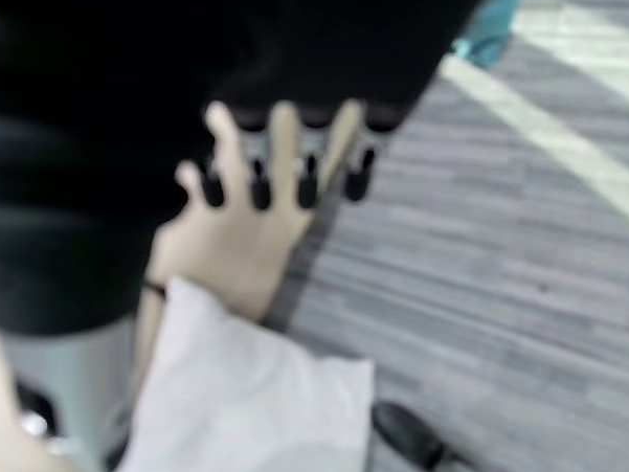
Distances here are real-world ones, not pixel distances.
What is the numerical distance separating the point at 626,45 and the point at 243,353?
0.987 meters

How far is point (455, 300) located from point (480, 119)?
40.5 centimetres

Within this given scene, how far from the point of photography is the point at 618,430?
0.469m

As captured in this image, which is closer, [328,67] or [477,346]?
[328,67]

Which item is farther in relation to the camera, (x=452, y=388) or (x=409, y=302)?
(x=409, y=302)

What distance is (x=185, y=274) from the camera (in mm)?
394

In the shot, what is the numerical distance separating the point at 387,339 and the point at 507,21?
2.156 ft

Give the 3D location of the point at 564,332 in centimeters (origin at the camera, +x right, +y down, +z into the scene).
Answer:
(39.1, 15.2, 53.9)

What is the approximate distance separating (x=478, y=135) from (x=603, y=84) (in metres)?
0.259

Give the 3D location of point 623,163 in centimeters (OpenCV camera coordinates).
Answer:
(55.8, -12.9, 64.5)

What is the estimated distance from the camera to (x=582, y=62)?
0.754 m

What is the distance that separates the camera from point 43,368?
51mm

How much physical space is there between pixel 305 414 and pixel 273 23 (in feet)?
1.423

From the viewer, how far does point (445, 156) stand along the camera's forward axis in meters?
0.730

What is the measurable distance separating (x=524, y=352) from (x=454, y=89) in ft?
1.892

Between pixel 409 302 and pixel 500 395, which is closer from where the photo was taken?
pixel 500 395

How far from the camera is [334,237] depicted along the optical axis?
2.305 ft

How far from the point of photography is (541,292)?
0.573 metres

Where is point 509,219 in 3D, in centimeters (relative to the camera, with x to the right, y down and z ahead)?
(35.6, -2.9, 64.2)

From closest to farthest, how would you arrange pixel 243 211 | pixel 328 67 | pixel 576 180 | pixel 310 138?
pixel 328 67, pixel 310 138, pixel 243 211, pixel 576 180

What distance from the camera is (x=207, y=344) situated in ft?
1.190

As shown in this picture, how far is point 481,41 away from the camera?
0.729 meters

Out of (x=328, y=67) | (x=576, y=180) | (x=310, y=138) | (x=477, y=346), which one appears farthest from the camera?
(x=576, y=180)
